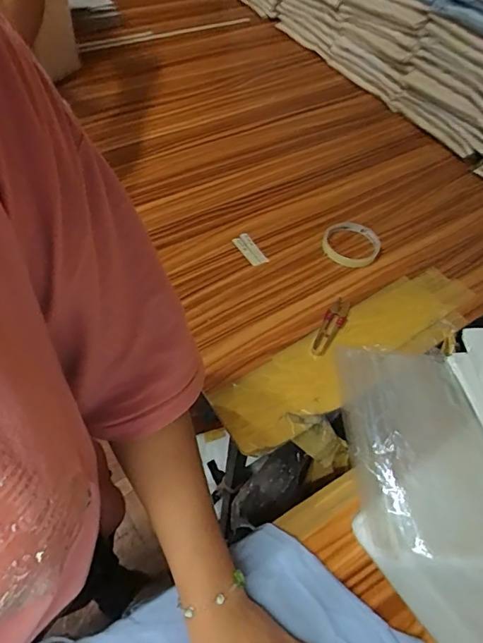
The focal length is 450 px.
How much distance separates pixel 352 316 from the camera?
0.613 m

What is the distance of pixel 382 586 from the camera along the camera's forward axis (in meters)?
0.419

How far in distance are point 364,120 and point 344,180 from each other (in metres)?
0.196

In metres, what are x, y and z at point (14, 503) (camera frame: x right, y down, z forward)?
(-0.096, 0.077, 0.190)

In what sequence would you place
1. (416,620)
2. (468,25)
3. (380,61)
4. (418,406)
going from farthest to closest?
(380,61) > (468,25) > (418,406) > (416,620)

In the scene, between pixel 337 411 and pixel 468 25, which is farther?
pixel 468 25

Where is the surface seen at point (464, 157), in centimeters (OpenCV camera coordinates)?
(42.5, -31.3, 85.7)

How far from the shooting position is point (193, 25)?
116.3cm

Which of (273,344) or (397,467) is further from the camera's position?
(273,344)

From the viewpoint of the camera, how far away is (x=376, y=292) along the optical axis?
0.643 meters

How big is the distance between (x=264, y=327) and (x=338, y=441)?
0.168 m

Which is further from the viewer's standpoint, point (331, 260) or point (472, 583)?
point (331, 260)

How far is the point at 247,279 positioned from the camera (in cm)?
63.5

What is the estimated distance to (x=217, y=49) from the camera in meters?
1.103

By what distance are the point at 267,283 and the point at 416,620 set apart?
0.416m

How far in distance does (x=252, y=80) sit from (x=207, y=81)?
10.9 centimetres

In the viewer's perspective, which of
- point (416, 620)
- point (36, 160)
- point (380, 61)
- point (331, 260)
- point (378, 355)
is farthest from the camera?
point (380, 61)

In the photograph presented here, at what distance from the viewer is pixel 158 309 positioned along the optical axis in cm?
30.9

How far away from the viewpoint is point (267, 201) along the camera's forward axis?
2.468 ft

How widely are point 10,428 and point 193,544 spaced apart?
0.228 metres

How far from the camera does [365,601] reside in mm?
409

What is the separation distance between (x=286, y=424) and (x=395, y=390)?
0.432 ft

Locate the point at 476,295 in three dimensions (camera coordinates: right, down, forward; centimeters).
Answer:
(34.2, -3.7, 65.2)
